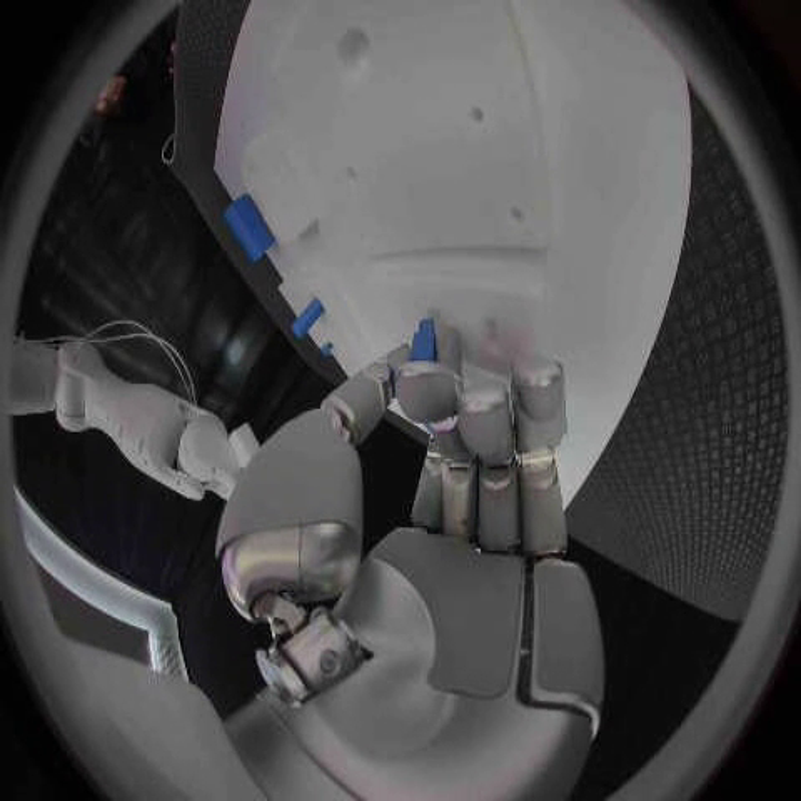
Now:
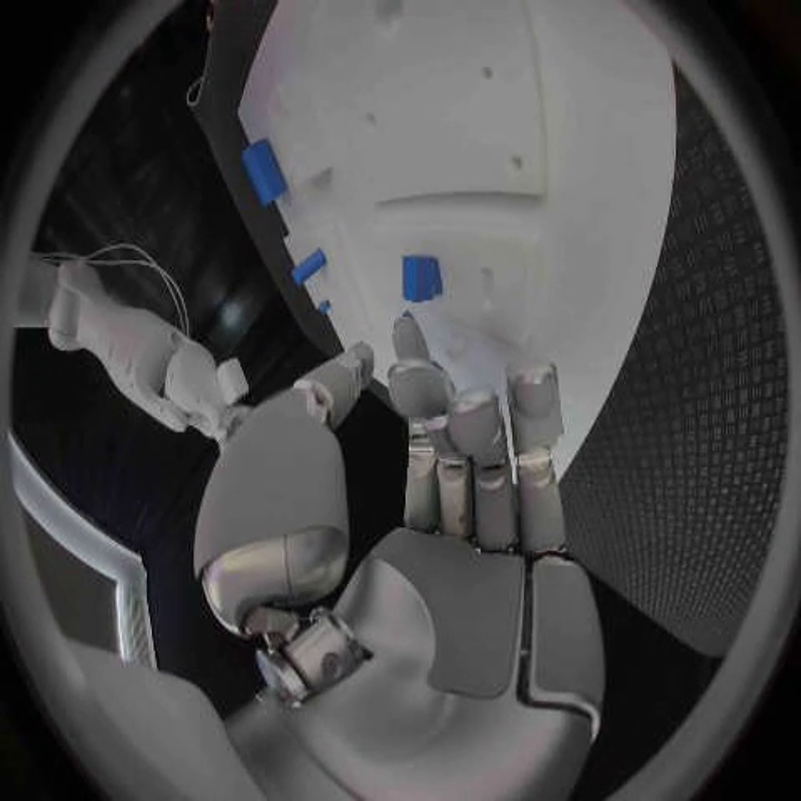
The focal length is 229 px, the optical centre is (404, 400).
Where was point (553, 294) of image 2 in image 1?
[559, 335]
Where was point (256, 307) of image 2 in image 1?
[257, 350]
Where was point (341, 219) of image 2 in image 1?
[335, 269]
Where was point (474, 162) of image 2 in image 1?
[470, 215]
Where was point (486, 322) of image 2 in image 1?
[494, 366]
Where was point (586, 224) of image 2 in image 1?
[591, 267]
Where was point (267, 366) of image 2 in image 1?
[276, 401]
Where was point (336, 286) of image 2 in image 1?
[337, 331]
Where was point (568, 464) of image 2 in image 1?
[585, 477]
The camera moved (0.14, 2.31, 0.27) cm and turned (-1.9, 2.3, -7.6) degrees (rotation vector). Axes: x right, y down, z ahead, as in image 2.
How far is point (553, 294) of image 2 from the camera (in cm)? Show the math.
In image 1: (559, 335)
Lens distortion: too large to triangulate
Estimated depth ≈ 9.4 cm
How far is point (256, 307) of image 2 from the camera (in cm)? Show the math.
In image 1: (257, 350)
Lens distortion: too large to triangulate
Estimated depth ≈ 100.6 cm
